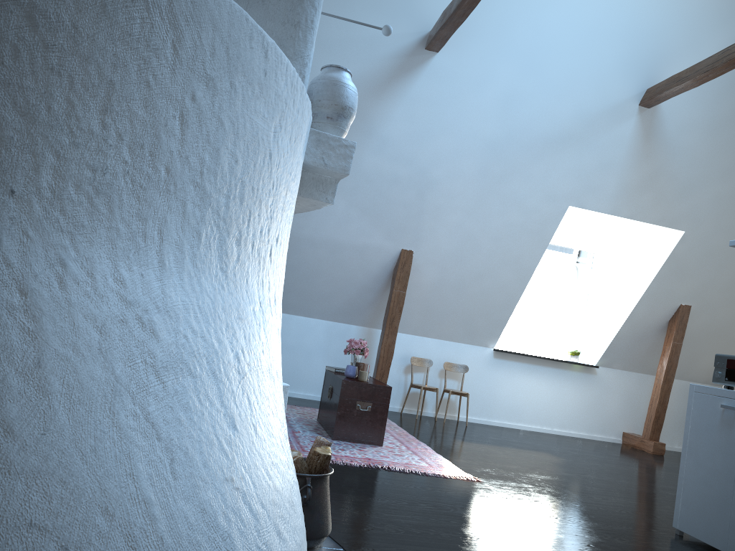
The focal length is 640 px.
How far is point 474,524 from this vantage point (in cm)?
337

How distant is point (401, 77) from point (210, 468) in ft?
17.3

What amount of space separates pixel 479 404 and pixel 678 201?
3.31 metres

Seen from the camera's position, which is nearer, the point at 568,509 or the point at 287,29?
the point at 287,29

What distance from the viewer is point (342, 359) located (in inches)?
301

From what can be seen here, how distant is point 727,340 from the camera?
323 inches

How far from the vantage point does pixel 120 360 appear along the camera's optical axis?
1.08 meters

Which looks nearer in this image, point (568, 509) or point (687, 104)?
point (568, 509)

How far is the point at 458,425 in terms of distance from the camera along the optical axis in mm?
7388

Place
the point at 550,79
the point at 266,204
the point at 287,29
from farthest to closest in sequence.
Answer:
the point at 550,79 > the point at 287,29 > the point at 266,204

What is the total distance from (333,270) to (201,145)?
5.81 meters

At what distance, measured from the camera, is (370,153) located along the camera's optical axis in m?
6.33

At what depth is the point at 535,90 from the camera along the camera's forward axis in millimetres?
6023

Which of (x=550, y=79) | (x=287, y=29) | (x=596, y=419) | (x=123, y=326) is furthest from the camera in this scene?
(x=596, y=419)

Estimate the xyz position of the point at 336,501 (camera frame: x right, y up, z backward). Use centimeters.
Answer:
(-16, -120, -337)

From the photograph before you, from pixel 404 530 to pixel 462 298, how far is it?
4.67 m

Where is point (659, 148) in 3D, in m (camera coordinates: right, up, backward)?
(2.97, 1.29, -6.47)

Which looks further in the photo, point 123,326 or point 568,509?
point 568,509

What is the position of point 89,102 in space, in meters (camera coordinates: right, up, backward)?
(-0.49, 0.31, -1.13)

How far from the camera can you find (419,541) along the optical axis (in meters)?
2.93

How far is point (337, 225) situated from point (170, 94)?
18.2 feet

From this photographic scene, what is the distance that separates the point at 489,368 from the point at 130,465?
7356 mm

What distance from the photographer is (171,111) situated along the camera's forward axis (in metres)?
1.29
